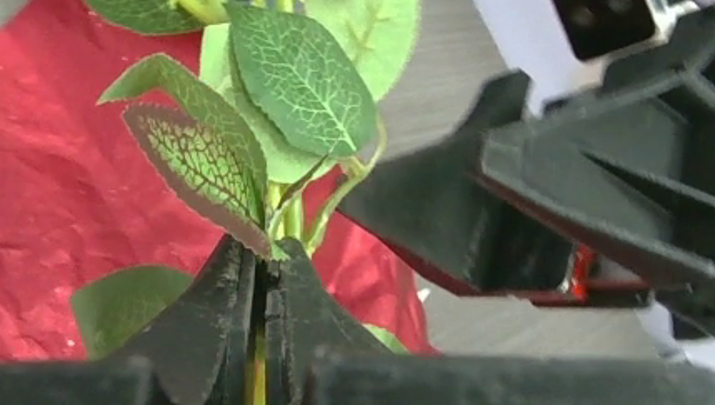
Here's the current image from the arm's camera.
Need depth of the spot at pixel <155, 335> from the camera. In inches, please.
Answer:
approximately 3.5 in
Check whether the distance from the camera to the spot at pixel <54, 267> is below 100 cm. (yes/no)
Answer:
yes
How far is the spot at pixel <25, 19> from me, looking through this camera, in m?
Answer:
approximately 0.461 m
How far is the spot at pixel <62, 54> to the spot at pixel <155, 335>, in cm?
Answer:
approximately 42.9 cm
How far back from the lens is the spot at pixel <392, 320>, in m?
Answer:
approximately 0.522 m
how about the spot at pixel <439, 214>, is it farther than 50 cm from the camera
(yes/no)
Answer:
no
